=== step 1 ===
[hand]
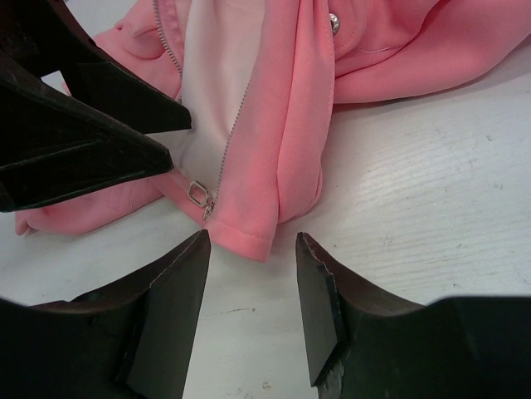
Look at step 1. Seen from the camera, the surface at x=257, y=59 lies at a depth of nineteen centimetres.
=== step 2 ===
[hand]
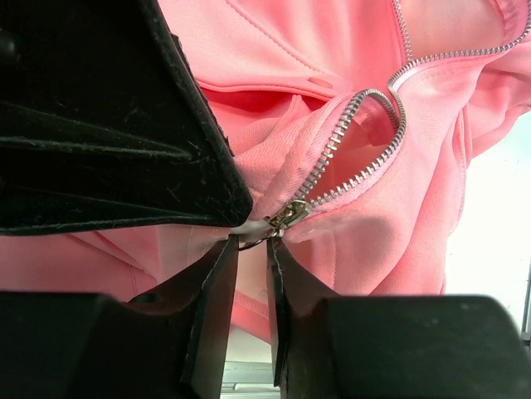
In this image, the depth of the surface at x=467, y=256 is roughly thirty-eight centimetres.
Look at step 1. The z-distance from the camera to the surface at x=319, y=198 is twenty-three centimetres.
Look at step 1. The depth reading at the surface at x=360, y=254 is twenty-one centimetres.
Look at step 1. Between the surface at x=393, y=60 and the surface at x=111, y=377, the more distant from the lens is the surface at x=393, y=60.
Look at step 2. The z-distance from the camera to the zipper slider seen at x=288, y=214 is twelve centimetres.
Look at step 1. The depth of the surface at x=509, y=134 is nineteen centimetres.
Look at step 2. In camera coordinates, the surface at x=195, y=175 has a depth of ten centimetres.
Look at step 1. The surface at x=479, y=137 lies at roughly twenty centimetres from the camera.
